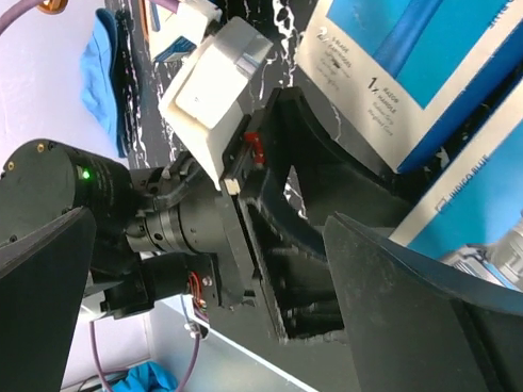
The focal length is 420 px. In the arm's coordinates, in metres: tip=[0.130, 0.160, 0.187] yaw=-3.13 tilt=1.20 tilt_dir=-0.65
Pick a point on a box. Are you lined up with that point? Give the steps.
Box: at (431, 9)
Spot straight below the gripper: (459, 174)
Gap right in the image ≈ -0.021 m
Gap up in the image ≈ 0.081 m
Image right, in the arm's axes = (cos(yaw), sin(yaw)) = (cos(-3.13), sin(-3.13)) = (-1.000, -0.012)
Image up, in the arm's axes = (-sin(yaw), cos(yaw)) = (0.012, -1.000)
Move = gap right × image right + gap up × image up = -0.021 × (-1.000, -0.012) + 0.081 × (0.012, -1.000) = (0.022, -0.081) m
Goal = tip + move = (0.130, 0.160) + (0.022, -0.081) = (0.152, 0.079) m
Length of the move = √(0.022² + (-0.081)²) = 0.084 m
Lined up (within 0.02 m)? 0.084 ≥ 0.02, so no
